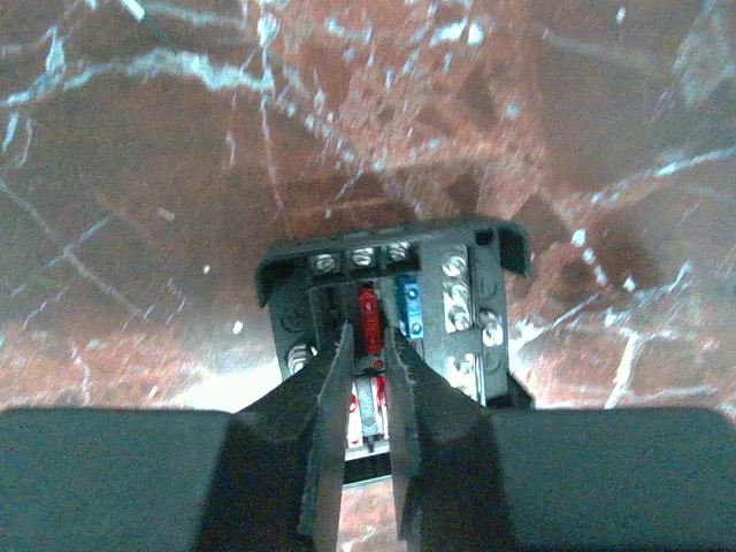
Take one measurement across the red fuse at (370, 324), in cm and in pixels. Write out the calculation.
Real size ≈ 2.3 cm
Opposite edges: (366, 286), (374, 355)
Size in the image = sqrt((374 - 366)^2 + (355 - 286)^2) = 69 px
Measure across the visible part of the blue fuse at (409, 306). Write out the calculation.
Real size ≈ 2.1 cm
Opposite edges: (408, 276), (412, 338)
Size in the image = sqrt((412 - 408)^2 + (338 - 276)^2) = 62 px
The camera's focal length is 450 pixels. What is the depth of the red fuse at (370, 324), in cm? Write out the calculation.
Depth = focal length * real size / size in the image = 450 * 2.3 / 69 = 15.0 cm
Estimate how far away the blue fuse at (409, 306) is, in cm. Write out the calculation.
Depth = focal length * real size / size in the image = 450 * 2.1 / 62 = 15.2 cm
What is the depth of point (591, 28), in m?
0.164
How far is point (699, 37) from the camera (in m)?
0.171
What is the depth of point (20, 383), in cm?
16.3
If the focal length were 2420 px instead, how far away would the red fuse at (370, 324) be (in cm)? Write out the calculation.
Depth = focal length * real size / size in the image = 2420 * 2.3 / 69 = 80.7 cm
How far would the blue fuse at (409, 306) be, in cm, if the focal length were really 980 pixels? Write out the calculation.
Depth = focal length * real size / size in the image = 980 * 2.1 / 62 = 33.2 cm
